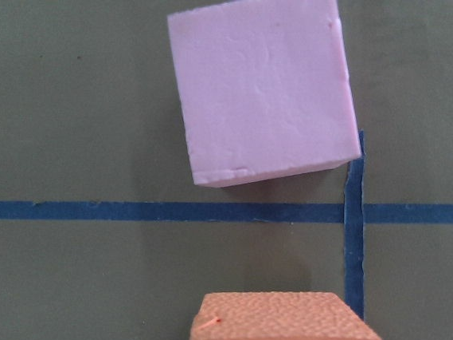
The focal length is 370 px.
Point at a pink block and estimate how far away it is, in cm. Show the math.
Location: (262, 72)
Opposite edges: (182, 101), (348, 74)
Span in the image = √((348 − 182)² + (101 − 74)²) = 168 px
Actual span ≈ 5.9 cm
Depth = focal length × actual span / span in the image = 370 × 5.9 / 168 = 13.0 cm
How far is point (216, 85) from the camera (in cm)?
13.0
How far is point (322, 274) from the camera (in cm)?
18.5
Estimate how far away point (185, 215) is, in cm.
19.0
